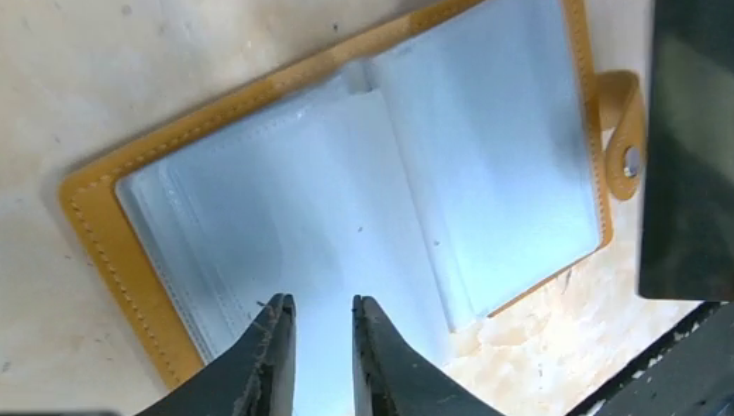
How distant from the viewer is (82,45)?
0.130 metres

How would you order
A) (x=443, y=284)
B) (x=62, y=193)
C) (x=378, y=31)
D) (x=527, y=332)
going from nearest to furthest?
1. (x=62, y=193)
2. (x=378, y=31)
3. (x=443, y=284)
4. (x=527, y=332)

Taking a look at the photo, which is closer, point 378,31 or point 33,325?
point 33,325

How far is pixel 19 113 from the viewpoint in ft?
0.416

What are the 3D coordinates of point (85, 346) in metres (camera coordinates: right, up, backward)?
(-0.071, -0.035, -0.147)

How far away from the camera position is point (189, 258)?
146mm

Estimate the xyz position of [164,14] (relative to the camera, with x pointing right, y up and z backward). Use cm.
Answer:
(-4.7, 4.4, -13.8)

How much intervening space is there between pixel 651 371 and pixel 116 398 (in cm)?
23.7

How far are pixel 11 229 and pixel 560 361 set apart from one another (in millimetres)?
206

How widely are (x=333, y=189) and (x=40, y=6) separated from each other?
0.261 ft

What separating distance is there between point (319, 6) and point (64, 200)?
0.079 m

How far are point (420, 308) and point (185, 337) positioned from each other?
73 millimetres

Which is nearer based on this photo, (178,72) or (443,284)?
(178,72)

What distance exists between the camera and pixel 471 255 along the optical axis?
192mm

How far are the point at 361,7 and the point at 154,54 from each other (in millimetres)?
57

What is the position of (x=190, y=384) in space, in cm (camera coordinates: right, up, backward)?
(-2.7, -2.6, -8.9)

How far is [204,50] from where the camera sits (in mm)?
145

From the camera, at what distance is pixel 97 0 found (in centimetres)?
13.0

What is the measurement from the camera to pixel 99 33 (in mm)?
132

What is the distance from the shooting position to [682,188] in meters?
0.123

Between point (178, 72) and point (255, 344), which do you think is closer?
point (255, 344)

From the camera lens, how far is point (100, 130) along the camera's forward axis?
13.7cm

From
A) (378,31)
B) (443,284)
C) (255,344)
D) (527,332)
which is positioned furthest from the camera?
(527,332)
